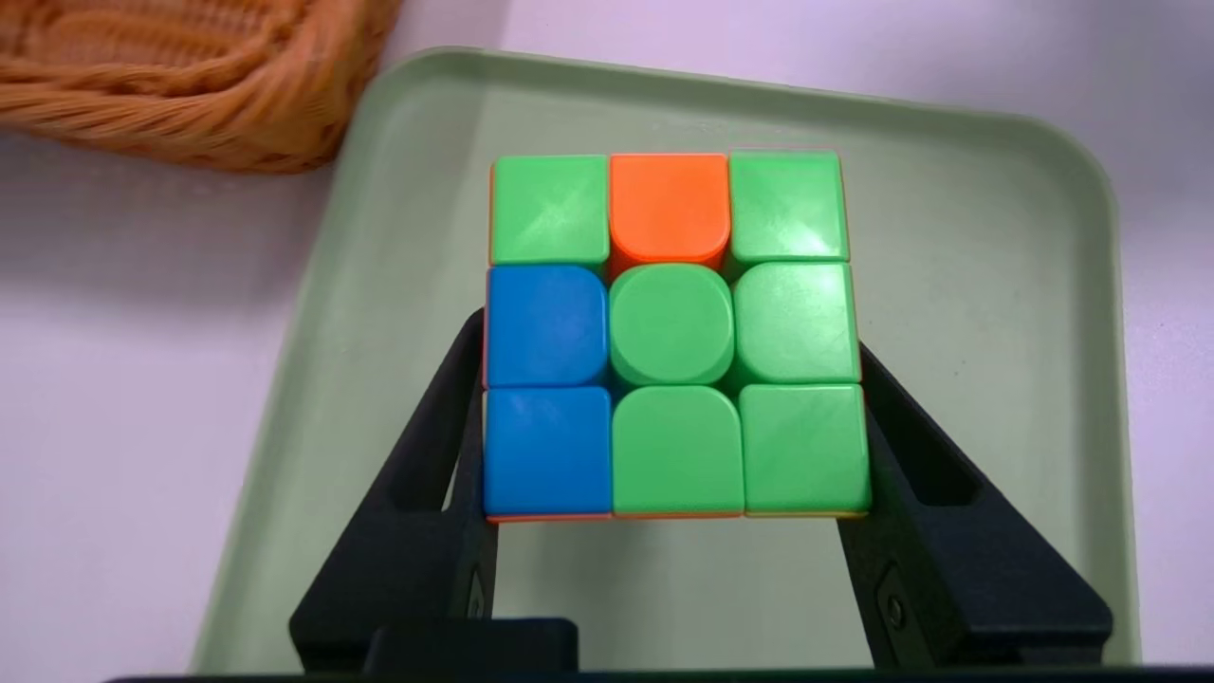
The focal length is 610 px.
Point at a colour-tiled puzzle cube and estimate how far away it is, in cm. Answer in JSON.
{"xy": [671, 332], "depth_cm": 10.0}
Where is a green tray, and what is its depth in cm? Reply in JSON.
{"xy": [995, 284], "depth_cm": 21.3}
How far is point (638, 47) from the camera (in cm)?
24.4
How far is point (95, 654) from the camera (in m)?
0.195
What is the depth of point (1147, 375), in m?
0.204
